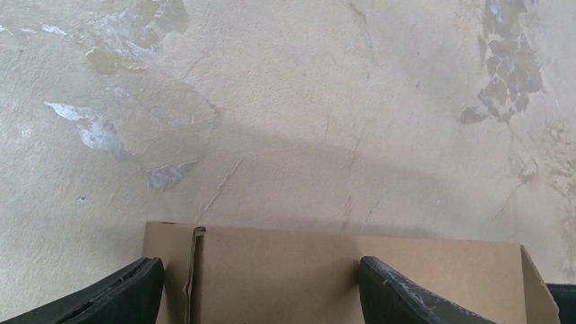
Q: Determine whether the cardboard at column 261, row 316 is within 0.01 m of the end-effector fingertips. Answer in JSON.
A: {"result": false}
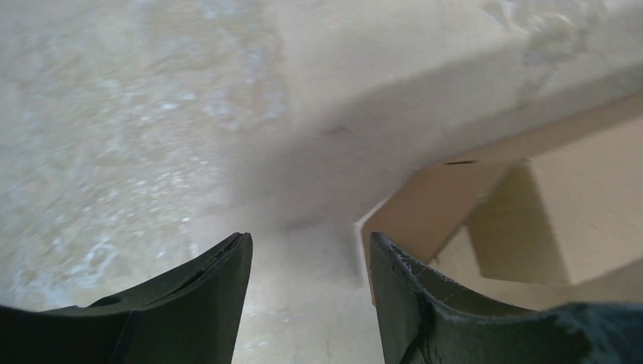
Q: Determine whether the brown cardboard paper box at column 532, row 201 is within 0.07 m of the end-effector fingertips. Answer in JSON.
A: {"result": false}
